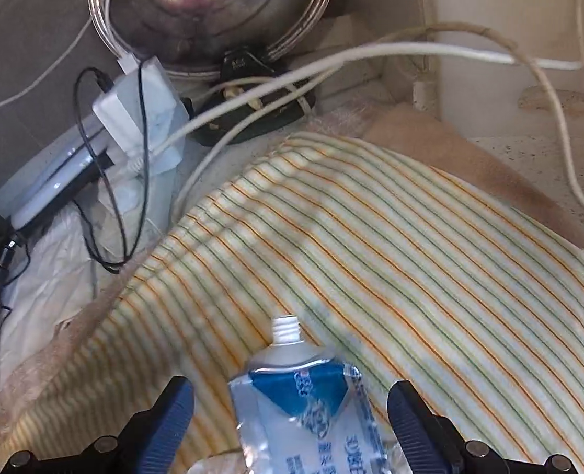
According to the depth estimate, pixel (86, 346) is eighteen centimetres from the camera.
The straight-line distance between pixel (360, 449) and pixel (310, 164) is seventeen centimetres.
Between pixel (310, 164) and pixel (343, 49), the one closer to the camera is pixel (310, 164).
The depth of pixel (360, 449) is eleven centimetres.
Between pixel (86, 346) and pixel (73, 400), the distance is four centimetres.
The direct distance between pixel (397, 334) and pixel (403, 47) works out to fourteen centimetres.
